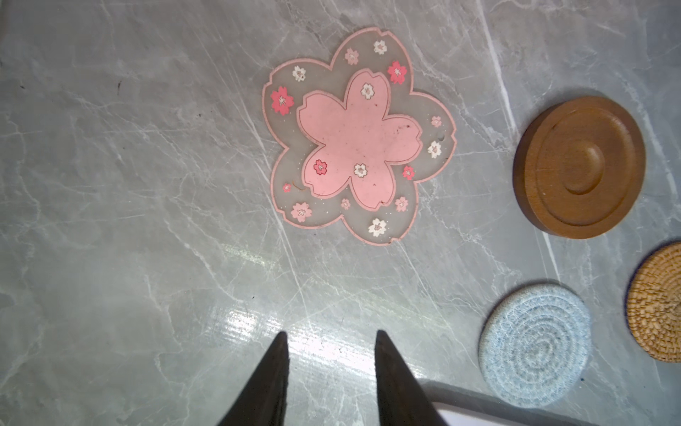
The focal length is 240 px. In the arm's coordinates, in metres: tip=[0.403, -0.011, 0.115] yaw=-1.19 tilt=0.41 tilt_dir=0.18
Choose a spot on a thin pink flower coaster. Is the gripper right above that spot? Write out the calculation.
Thin pink flower coaster: pixel (365, 134)
Where the gripper would land: (319, 266)
Error right in the picture ~ 0.037 m
Error up in the picture ~ 0.100 m
Picture right, in the arm's axes = (cos(yaw), sin(yaw)) = (cos(-1.19), sin(-1.19)) = (0.372, -0.928)
Picture up, in the arm's axes = (-sin(yaw), cos(yaw)) = (0.928, 0.372)
Move = error right * picture right + error up * picture up = 0.037 * (0.372, -0.928) + 0.100 * (0.928, 0.372) = (0.107, 0.003) m
Target = tip + move = (0.403, -0.011) + (0.107, 0.003) = (0.510, -0.008) m
Distance to move = sqrt(0.107**2 + 0.003**2) = 0.107 m
Lined up (within 0.02 m)? 0.107 >= 0.02, so no
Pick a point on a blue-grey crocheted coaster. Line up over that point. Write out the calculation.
Blue-grey crocheted coaster: pixel (535, 339)
Where the gripper would land: (319, 266)
Error right in the picture ~ 0.192 m
Error up in the picture ~ -0.066 m
Picture right, in the arm's axes = (cos(yaw), sin(yaw)) = (cos(-1.19), sin(-1.19)) = (0.372, -0.928)
Picture up, in the arm's axes = (-sin(yaw), cos(yaw)) = (0.928, 0.372)
Move = error right * picture right + error up * picture up = 0.192 * (0.372, -0.928) + (-0.066) * (0.928, 0.372) = (0.010, -0.203) m
Target = tip + move = (0.403, -0.011) + (0.010, -0.203) = (0.413, -0.214) m
Distance to move = sqrt(0.010**2 + (-0.203)**2) = 0.203 m
Lined up before the move (within 0.02 m)? 0.203 >= 0.02, so no
